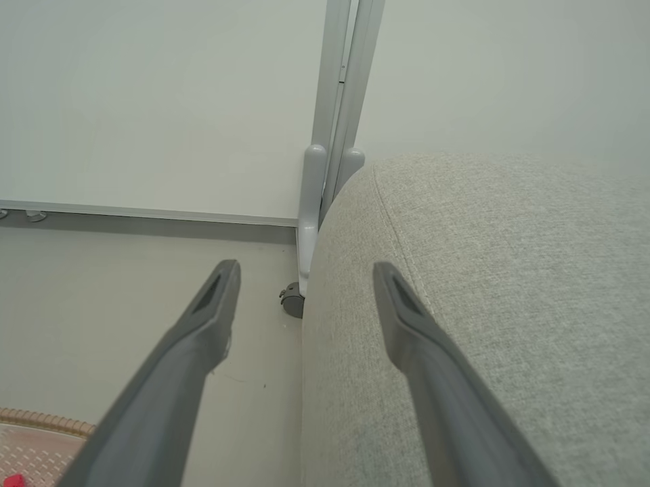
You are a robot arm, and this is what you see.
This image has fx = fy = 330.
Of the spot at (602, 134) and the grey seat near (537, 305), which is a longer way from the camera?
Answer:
spot at (602, 134)
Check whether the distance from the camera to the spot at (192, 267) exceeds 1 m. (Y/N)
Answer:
N
